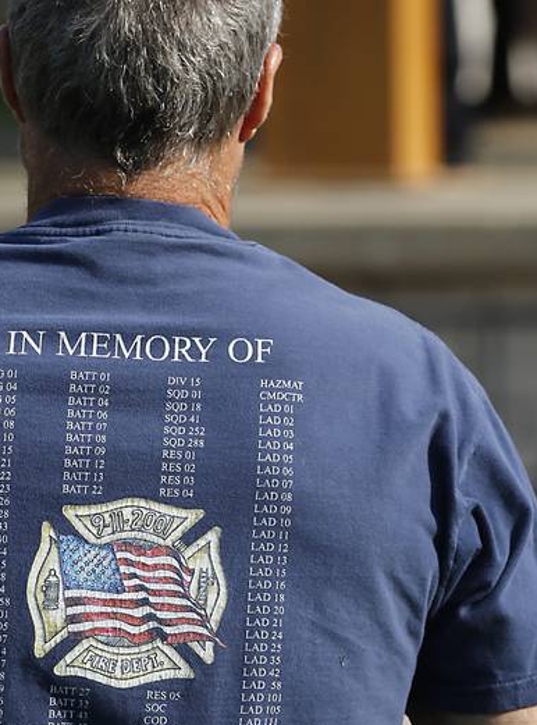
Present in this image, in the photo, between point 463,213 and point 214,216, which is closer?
point 214,216

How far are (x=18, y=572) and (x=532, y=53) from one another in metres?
19.4

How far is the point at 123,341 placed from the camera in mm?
3816

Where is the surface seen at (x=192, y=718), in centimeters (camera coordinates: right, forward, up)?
(-5, 374, -25)

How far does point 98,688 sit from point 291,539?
18 cm

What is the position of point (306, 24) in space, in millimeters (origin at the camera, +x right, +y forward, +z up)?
(94, 13005, 830)

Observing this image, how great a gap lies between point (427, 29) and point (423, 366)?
379 inches

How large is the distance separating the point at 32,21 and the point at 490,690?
61 centimetres

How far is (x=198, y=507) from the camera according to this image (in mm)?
3750

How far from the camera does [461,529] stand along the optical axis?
12.7 ft

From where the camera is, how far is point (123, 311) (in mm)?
3864

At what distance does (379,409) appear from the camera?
3.83 meters

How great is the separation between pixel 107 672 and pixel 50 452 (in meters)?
0.16

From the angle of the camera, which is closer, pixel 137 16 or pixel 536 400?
pixel 137 16

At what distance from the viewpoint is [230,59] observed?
399 cm

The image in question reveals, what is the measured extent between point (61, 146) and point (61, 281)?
0.54ft

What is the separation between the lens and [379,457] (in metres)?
3.82

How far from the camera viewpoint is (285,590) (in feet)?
12.4

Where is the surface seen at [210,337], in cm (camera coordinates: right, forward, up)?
(-4, 383, 2)

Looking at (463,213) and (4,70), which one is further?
(463,213)

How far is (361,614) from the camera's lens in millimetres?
3830
